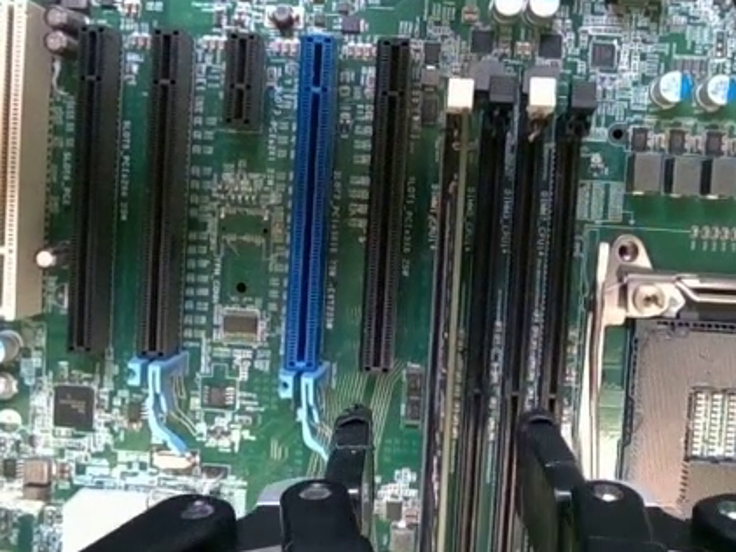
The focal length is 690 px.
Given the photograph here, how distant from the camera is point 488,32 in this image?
0.18 meters

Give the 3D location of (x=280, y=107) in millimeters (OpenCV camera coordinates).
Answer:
(-24, -47, 191)

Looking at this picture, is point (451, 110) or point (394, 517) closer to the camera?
point (451, 110)

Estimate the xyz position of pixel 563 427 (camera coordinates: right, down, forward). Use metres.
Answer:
(0.054, 0.042, 0.191)

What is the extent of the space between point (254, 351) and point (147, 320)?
0.03 metres

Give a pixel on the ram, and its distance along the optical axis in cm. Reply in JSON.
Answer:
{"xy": [448, 339], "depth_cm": 19.1}

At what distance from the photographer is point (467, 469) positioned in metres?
0.19

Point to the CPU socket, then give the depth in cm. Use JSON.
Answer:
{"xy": [724, 407], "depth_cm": 18.8}

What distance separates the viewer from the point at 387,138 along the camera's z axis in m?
0.18

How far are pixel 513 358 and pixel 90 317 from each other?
0.381 feet

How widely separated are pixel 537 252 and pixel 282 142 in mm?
77

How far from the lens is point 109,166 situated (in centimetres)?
19.1

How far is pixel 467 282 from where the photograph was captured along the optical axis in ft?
0.62

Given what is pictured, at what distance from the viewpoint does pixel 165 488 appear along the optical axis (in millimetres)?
201

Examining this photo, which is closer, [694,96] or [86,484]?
[694,96]

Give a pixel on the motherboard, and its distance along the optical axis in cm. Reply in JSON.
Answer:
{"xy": [235, 217], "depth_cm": 19.5}

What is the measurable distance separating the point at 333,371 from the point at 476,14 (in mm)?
107

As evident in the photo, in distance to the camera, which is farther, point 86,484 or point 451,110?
point 86,484

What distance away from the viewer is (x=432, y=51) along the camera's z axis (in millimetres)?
186

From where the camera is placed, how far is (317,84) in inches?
7.19
